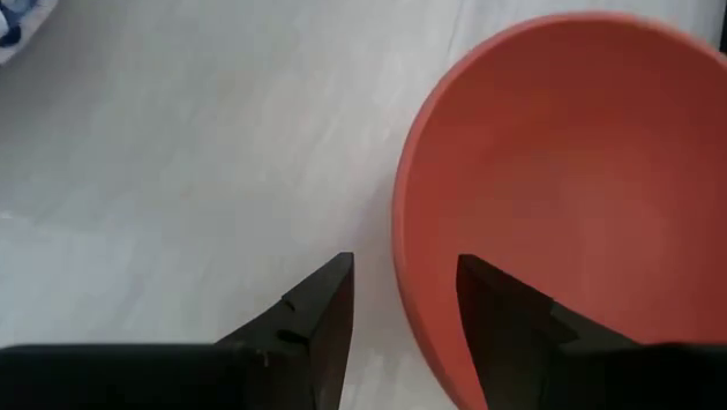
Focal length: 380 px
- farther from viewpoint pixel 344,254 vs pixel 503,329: pixel 344,254
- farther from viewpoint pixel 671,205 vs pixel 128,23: pixel 128,23
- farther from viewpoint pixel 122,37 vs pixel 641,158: pixel 122,37
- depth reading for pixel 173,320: 17.6 cm
